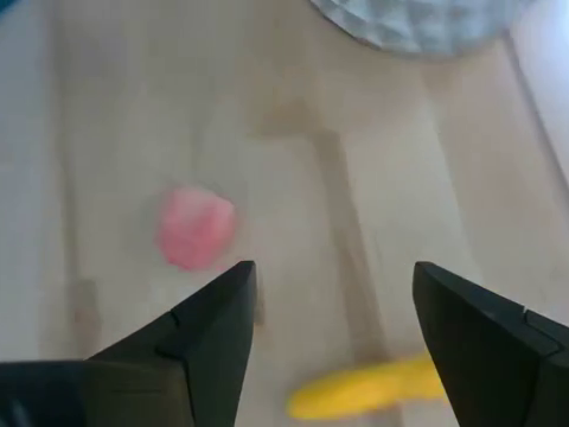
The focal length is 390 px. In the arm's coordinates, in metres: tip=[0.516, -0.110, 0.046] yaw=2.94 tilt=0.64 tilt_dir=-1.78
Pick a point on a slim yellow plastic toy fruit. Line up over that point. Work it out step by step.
Slim yellow plastic toy fruit: pixel (349, 393)
Going straight down, the gripper lands at: (334, 290)
Error right in the image: about 0.004 m
Error up in the image: about -0.037 m
Image right, in the arm's axes = (cos(yaw), sin(yaw)) = (cos(2.94), sin(2.94)) = (-0.980, 0.200)
Image up, in the arm's axes = (-sin(yaw), cos(yaw)) = (-0.200, -0.980)
Move = error right * image right + error up * image up = 0.004 * (-0.980, 0.200) + (-0.037) * (-0.200, -0.980) = (0.003, 0.037) m
New position = tip + move = (0.516, -0.110) + (0.003, 0.037) = (0.519, -0.073) m
Length of the move = sqrt(0.003^2 + 0.037^2) = 0.037 m
Already lined up (within 0.02 m)? 0.037 >= 0.02, so no
